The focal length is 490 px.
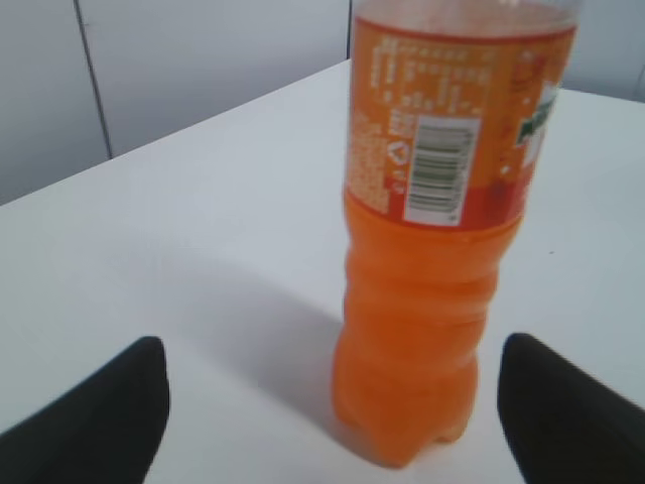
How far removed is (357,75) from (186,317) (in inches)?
7.67

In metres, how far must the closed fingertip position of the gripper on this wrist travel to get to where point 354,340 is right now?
0.080

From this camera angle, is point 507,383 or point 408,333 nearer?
point 507,383

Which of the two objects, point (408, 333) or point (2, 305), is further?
point (2, 305)

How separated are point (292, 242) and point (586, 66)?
52.9 centimetres

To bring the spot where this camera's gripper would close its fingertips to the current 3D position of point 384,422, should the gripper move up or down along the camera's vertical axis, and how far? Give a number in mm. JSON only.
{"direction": "down", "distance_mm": 47}

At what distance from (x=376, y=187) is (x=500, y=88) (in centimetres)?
4.5

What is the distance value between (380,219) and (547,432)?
7.6 cm

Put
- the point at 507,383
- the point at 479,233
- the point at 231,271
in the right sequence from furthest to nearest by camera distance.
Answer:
the point at 231,271 → the point at 479,233 → the point at 507,383

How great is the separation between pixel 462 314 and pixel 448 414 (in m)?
0.055

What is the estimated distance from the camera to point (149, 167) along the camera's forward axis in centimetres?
43.2

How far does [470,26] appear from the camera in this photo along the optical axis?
0.402ft

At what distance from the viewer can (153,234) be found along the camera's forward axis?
353 mm

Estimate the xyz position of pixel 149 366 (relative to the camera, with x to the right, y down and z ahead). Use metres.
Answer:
(-0.037, 0.029, 0.106)

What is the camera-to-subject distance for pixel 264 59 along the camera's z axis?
66.0 centimetres

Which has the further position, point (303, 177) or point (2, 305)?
point (303, 177)

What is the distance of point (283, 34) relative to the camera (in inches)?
26.37

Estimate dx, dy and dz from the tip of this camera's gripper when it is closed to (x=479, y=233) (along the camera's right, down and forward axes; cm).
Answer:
(4.3, -3.1, 2.7)

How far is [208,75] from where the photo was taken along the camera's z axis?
602 millimetres

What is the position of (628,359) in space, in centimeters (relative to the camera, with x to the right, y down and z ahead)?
(15.7, 6.8, 25.9)

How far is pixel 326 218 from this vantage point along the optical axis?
378 mm

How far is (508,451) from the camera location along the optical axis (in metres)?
0.221

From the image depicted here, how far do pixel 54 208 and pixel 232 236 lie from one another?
0.459ft

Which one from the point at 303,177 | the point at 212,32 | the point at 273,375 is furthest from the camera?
the point at 212,32

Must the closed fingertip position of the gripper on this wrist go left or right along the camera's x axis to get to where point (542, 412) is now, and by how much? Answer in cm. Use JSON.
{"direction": "right", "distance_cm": 4.1}

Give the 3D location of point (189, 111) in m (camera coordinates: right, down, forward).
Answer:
(-0.165, -0.142, 0.603)

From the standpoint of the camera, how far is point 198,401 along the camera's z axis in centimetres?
24.2
